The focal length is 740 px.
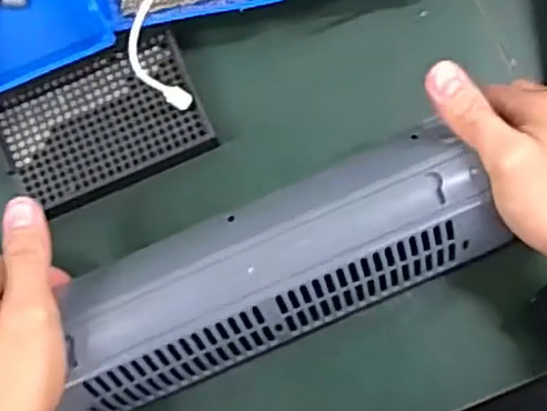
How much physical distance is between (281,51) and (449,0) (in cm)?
12.1

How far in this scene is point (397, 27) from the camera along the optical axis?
0.503m

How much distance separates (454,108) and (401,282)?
0.107m

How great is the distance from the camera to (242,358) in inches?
17.32

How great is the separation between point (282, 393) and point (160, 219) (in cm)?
14.4

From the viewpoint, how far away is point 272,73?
19.64 inches

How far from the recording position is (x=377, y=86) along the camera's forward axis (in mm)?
501

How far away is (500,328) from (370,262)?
0.119 metres

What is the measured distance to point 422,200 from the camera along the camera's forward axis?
401 millimetres

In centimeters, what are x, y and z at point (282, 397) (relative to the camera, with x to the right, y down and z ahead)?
(0.6, 12.4, 47.2)

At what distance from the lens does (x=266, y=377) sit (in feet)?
1.559

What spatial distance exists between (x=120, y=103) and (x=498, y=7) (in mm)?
265

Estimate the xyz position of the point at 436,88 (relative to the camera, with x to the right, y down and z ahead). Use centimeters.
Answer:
(8.6, -6.1, 39.4)

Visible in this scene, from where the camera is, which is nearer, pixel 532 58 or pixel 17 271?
pixel 17 271

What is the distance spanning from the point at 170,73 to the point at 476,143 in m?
0.213

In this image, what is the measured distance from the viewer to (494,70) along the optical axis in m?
0.500

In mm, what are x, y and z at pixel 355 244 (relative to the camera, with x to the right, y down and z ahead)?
(45, 22, 402)

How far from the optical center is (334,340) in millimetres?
473

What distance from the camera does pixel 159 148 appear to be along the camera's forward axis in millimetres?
494
